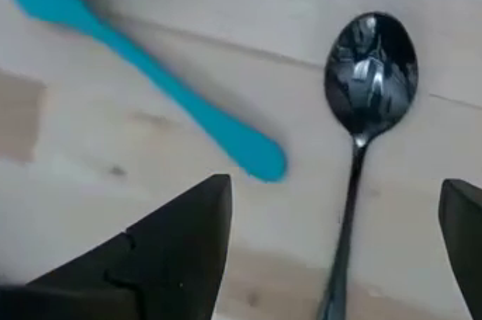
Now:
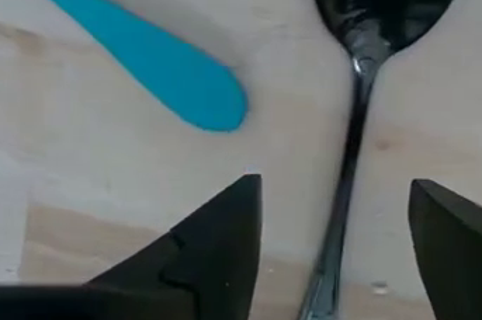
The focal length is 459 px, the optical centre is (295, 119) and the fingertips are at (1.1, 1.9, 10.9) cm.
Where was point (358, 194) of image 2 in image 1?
[358, 224]
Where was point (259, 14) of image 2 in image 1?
[294, 110]
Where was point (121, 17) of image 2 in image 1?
[213, 110]
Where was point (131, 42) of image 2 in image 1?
[218, 126]
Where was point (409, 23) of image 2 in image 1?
[386, 117]
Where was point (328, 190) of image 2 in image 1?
[338, 220]
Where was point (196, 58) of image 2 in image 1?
[255, 136]
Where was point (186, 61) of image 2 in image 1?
[250, 137]
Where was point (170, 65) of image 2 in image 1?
[240, 140]
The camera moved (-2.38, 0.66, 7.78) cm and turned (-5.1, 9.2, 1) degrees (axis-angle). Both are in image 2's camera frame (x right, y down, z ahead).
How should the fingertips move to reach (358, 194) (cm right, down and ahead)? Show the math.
Same point in image 1: (358, 224)
Lens distortion: small
Corrected for the turn = (358, 224) rotated by (5.1, -9.2, -1) degrees = (285, 180)
Shift in x = 285 - 358 = -73 px
Pixels from centre = 285 - 295 = -10 px
Depth = (focal length * move right - pixels from centre * move ahead) / shift = (459 * (-2.38) - (-10) * 7.78) / (-73) = (-1092.42 - (-77.8)) / (-73) = -1014.62 / (-73) = 13.9 cm
Right of the camera = (x - centre x) * depth / focal length = (358 - 295) * 13.9 / 459 = 1.9 cm
Down from the camera = (y - centre y) * depth / focal length = (194 - 119) * 13.9 / 459 = 2.3 cm
Offset = (right, down, depth) - fingertips = (1.9, 2.3, 13.9) - (1.1, 1.9, 10.9) = (0.8, 0.4, 3.0) cm
Would the fingertips close on that exact spot? no
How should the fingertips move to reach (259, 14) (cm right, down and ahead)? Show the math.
Same point in image 1: (294, 110)
Lens distortion: small
Corrected for the turn = (294, 110) rotated by (5.1, -9.2, -1) degrees = (219, 69)
Shift in y = 69 - 14 = 55 px
Pixels from centre = 69 - 119 = -50 px
Depth = (focal length * move down - pixels from centre * move ahead) / shift = (459 * 0.66 - (-50) * 7.78) / 55 = (302.94 - (-389)) / 55 = 691.94 / 55 = 12.6 cm
Right of the camera = (x - centre x) * depth / focal length = (259 - 295) * 12.6 / 459 = -1.0 cm
Down from the camera = (y - centre y) * depth / focal length = (14 - 119) * 12.6 / 459 = -2.9 cm
Offset = (right, down, depth) - fingertips = (-1.0, -2.9, 12.6) - (1.1, 1.9, 10.9) = (-2.1, -4.8, 1.7) cm
Would the fingertips close on that exact spot? no
